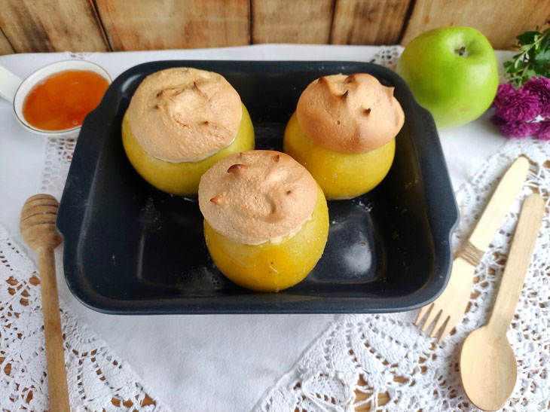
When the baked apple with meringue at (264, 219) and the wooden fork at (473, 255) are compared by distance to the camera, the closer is the baked apple with meringue.
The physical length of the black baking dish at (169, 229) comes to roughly 10.8 inches.
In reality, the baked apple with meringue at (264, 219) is 3.0 inches wide.
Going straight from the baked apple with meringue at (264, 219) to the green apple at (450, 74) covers 7.9 inches.
